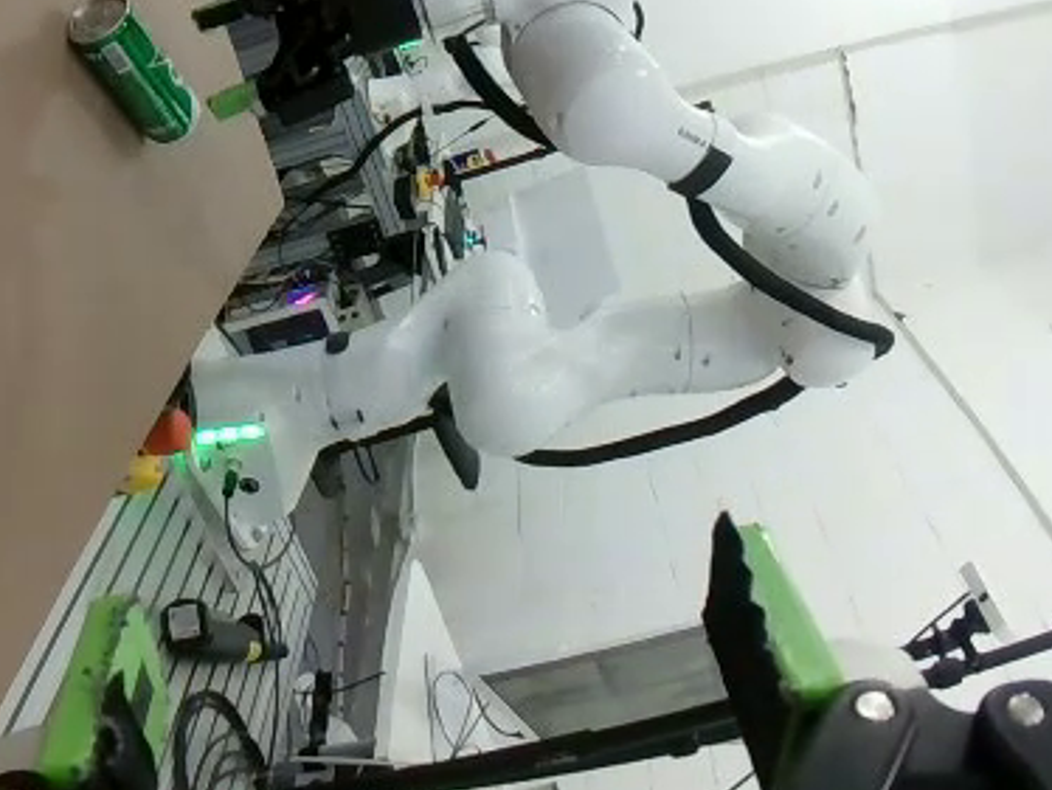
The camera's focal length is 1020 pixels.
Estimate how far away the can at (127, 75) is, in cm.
80.1
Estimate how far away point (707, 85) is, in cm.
431.2
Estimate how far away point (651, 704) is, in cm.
110.2
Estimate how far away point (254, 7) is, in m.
0.748
